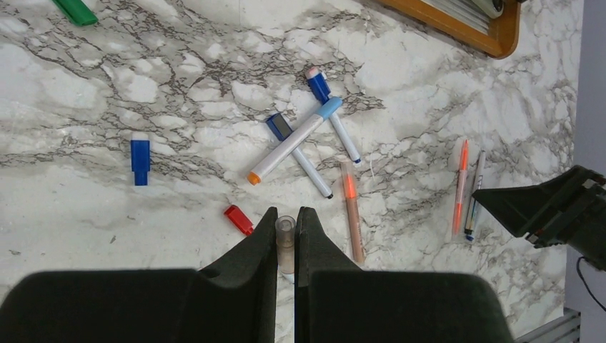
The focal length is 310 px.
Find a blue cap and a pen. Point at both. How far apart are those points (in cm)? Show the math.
Blue cap: at (139, 146), depth ~ 22.9 cm
Pen: at (466, 144), depth ~ 45.0 cm
Offset in the image plane ~ 35.9 cm
Depth offset = 45.0 - 22.9 = 22.1 cm
Total distance = sqrt(offset in the image plane**2 + depth offset**2) = sqrt(35.9**2 + 22.1**2) = 42.2 cm
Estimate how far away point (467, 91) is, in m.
0.45
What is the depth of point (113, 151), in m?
0.23
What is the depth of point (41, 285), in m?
0.03
